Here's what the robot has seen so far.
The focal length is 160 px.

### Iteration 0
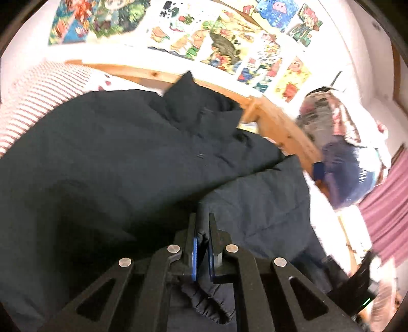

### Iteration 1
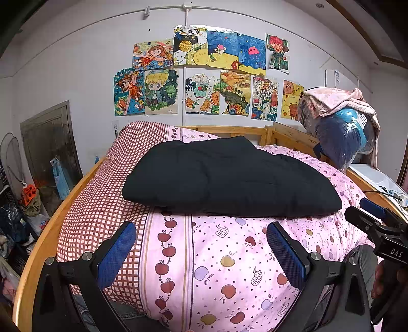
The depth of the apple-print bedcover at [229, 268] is 18.7 cm.
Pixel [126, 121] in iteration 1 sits 109.6 cm from the camera.
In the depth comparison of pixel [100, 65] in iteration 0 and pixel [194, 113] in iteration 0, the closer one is pixel [194, 113] in iteration 0.
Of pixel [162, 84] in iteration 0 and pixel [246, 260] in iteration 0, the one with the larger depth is pixel [162, 84] in iteration 0.
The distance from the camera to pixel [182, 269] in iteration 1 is 18.5 cm.
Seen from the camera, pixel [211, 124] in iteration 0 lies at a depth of 33.2 cm.
